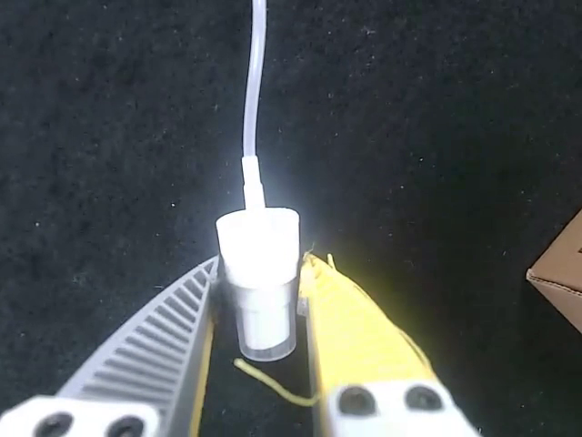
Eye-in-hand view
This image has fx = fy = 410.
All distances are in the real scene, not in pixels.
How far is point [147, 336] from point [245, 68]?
About 9.7cm

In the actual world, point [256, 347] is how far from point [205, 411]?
About 5.0cm

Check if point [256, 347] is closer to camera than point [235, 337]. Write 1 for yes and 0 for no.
1

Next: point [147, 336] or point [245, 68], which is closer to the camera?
Point [147, 336]

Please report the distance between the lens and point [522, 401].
About 16.7cm

